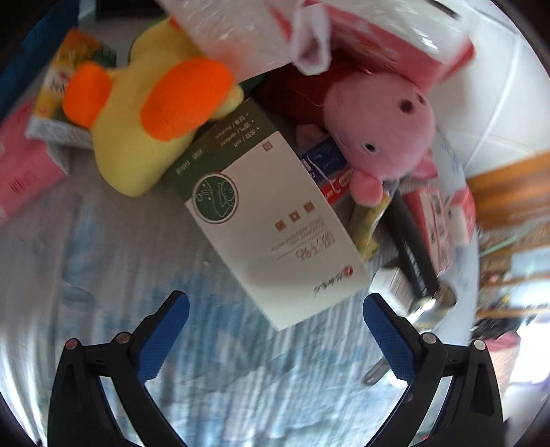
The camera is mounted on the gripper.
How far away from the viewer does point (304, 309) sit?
Its depth is about 11.8 cm.

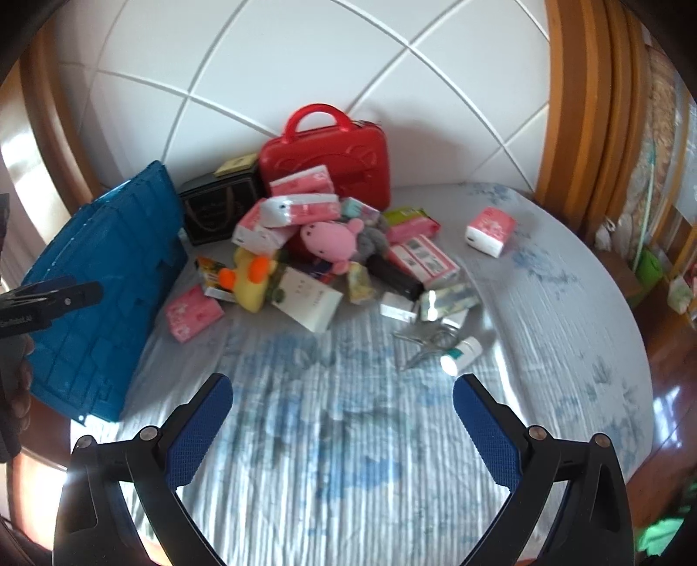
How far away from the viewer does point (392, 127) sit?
Its depth is about 61.1 cm.

